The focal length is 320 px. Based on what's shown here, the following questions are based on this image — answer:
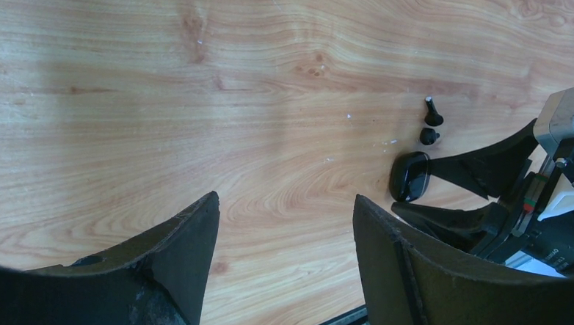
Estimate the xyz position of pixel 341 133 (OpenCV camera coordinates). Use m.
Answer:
(0.046, -0.025, 0.268)

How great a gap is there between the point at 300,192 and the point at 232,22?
14.1 centimetres

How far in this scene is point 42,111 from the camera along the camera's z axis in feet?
0.511

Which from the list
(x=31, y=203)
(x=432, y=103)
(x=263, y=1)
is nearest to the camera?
(x=31, y=203)

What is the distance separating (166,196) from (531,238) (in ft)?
0.861

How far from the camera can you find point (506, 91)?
1.299 feet

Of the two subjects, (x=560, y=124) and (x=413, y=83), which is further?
(x=413, y=83)

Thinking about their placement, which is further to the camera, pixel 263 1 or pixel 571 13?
pixel 571 13

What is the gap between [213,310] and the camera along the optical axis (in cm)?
26.2

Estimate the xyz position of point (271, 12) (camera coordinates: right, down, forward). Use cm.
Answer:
(-1.0, -9.4, 20.0)

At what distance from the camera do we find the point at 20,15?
0.140 meters

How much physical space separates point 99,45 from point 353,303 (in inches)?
14.17

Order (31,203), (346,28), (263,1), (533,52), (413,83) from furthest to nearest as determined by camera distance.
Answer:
(533,52), (413,83), (346,28), (263,1), (31,203)

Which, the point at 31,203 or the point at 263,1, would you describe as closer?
the point at 31,203

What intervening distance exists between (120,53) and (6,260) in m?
0.127

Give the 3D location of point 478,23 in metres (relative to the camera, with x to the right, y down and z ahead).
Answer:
(0.194, -0.141, 0.317)

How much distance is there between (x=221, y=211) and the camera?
0.761 feet

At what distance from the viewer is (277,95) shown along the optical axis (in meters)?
0.223

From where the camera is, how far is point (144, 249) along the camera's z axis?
0.083 meters

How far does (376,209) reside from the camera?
12.0 centimetres

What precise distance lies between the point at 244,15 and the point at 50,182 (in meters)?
0.143

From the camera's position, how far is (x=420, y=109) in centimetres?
31.5

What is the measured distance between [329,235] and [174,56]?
0.212m
